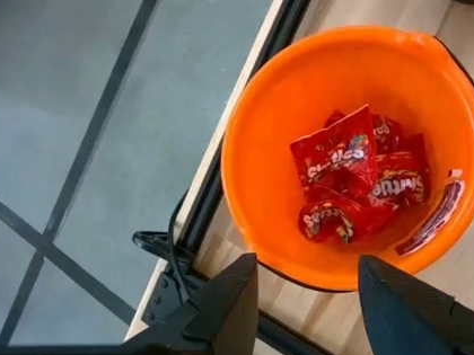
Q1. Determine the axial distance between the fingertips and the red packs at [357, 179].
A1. 17.3 centimetres.

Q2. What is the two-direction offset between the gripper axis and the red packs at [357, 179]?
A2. Right by 5.1 centimetres; down by 2.1 centimetres.

